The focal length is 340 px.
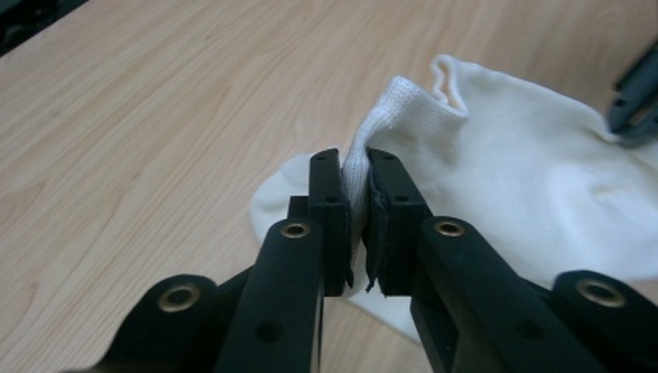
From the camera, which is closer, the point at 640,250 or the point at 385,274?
the point at 385,274

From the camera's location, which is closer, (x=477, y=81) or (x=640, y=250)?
(x=640, y=250)

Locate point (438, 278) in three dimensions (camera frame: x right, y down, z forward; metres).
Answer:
(0.022, 0.018, 0.067)

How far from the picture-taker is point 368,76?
0.846 ft

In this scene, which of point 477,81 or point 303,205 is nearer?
point 303,205

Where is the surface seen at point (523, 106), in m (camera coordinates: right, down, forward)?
(0.098, -0.041, 0.169)

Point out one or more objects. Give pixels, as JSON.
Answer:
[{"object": "sock", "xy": [495, 163]}]

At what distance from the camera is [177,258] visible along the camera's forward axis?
0.626 ft

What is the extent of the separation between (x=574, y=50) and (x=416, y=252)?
10.38 inches

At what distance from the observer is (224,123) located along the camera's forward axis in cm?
24.5

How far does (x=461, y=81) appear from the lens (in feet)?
0.584

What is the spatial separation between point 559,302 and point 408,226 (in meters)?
0.033

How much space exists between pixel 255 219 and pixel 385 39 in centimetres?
18.7

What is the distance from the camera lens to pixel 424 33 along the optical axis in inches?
11.02

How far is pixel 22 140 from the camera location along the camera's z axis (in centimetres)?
25.5

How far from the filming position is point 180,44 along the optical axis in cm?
30.6

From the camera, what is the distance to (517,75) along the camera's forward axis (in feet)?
0.795

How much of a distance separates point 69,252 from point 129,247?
0.123 ft
